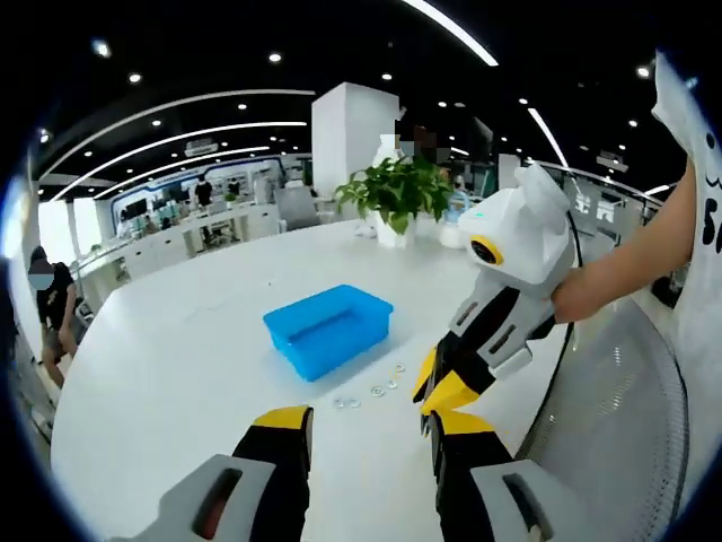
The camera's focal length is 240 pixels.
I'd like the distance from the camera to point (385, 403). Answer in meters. Approx. 0.263 m.
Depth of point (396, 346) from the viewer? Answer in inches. Approx. 14.2 in.
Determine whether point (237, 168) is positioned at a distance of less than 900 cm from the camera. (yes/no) Yes.
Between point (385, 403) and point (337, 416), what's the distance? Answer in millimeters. Approx. 58 mm.
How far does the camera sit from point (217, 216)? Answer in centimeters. Approx. 223.0 cm.
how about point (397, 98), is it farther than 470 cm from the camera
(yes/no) No.
